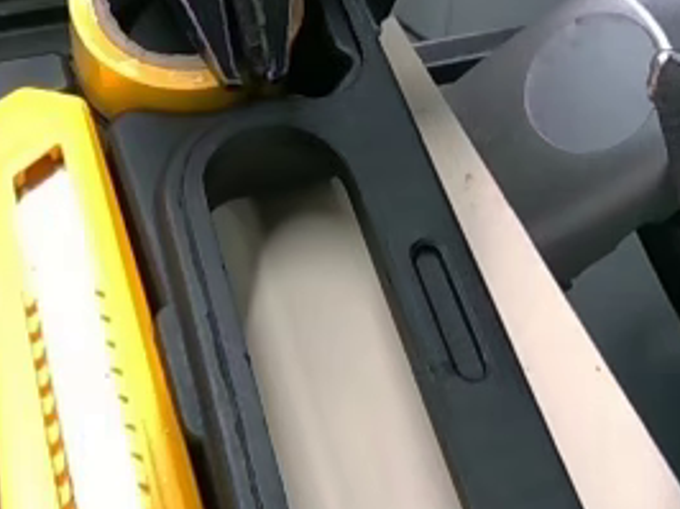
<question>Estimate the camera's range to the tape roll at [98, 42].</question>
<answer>7.5 inches</answer>
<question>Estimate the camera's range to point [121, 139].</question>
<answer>7.5 inches</answer>
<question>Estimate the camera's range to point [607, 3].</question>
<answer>16.3 inches</answer>
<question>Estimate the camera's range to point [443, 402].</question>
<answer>6.6 inches</answer>
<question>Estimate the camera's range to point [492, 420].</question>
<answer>6.5 inches</answer>
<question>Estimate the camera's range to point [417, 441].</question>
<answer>7.1 inches</answer>
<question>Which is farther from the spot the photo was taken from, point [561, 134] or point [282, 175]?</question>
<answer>point [561, 134]</answer>
